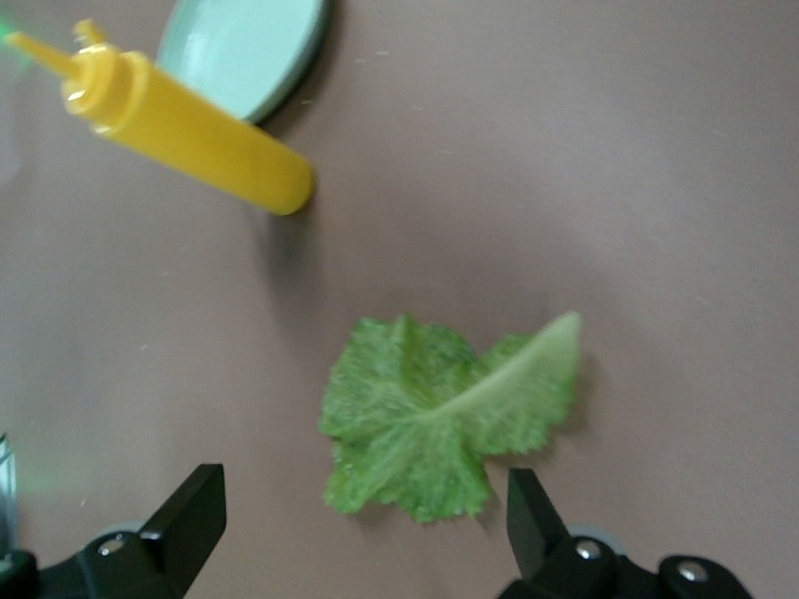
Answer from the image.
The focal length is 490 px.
[request] Is it more than 0.05 m in a straight line from the gripper's fingertips to the leaf @ [417, 408]?
(A) Yes
(B) No
[reply] (A) Yes
[request] As pictured, are the gripper fingers to the left or the right of the bottle @ [134, 105]?
(A) left
(B) right
[reply] (B) right
[request] To reach the bottle @ [134, 105] in this image, which way should the leaf @ [417, 408] go vertically?
(A) down
(B) up
[reply] (B) up
[request] Would the fingertips end up short of the bottle @ [134, 105] if the gripper moved forward exactly 0.17 m?
(A) Yes
(B) No
[reply] (B) No
